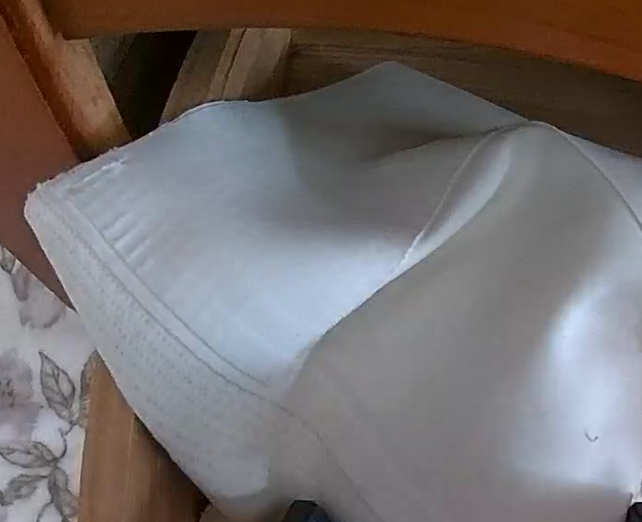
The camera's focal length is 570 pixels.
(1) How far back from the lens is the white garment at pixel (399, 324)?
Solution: 100 millimetres
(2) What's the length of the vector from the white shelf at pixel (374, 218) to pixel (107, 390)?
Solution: not visible
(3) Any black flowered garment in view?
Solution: no
